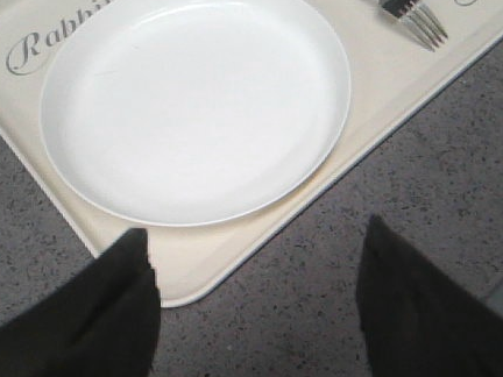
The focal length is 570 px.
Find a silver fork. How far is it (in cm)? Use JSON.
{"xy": [397, 1], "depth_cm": 36.8}
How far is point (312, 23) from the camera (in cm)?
36.4
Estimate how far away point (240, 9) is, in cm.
38.7
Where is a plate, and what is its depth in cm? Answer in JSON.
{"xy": [196, 99], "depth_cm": 35.3}
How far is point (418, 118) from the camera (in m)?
0.34
